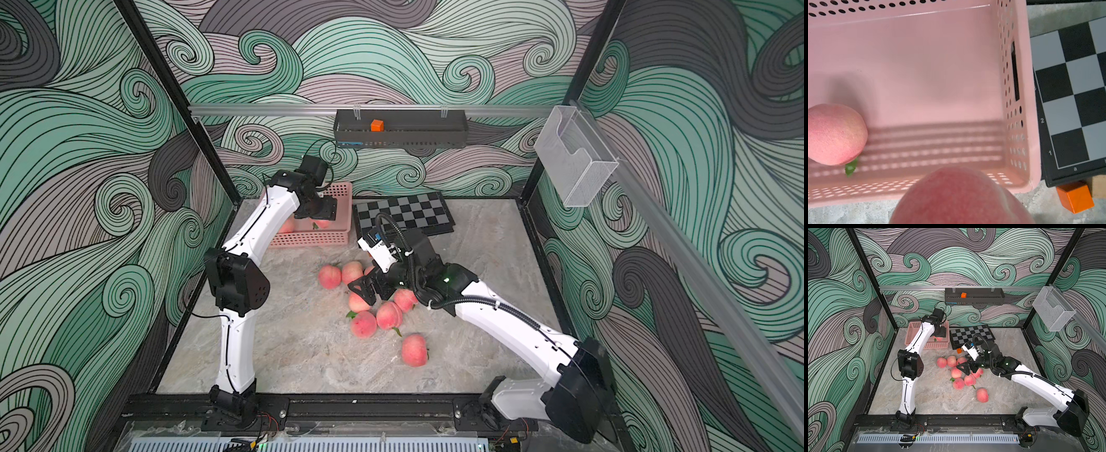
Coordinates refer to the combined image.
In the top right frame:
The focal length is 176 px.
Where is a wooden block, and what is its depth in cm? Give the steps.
Location: (1101, 186)
Opposite edges: (1101, 174), (1101, 198)
Apparent size = 198 − 174 = 24 px
Real size ≈ 3.0 cm
Distance from the camera = focal length × real size / apparent size = 176 × 3.0 / 24 = 22.0 cm
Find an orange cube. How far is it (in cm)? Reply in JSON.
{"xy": [1075, 197], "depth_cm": 23.3}
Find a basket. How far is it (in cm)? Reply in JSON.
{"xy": [822, 201], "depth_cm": 19.0}
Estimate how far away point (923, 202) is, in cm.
7.6
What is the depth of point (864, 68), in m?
0.270
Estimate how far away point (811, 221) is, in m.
0.276
